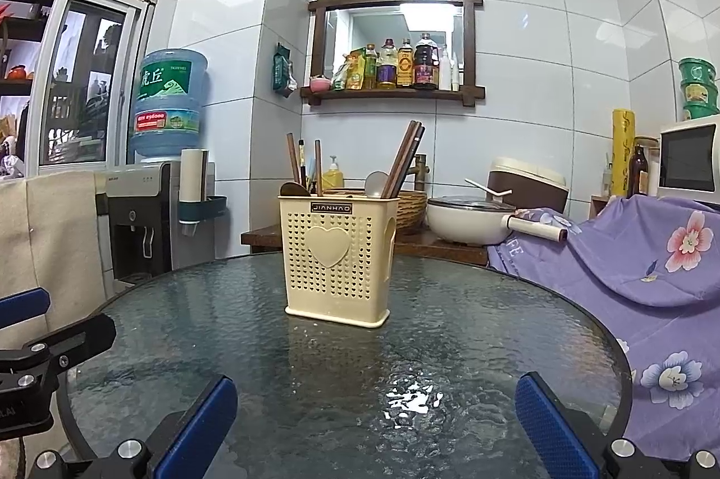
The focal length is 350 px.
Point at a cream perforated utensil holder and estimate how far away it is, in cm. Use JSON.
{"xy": [336, 240], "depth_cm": 40.4}
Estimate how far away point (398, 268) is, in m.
0.717
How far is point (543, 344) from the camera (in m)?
0.388
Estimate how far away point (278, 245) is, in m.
1.088
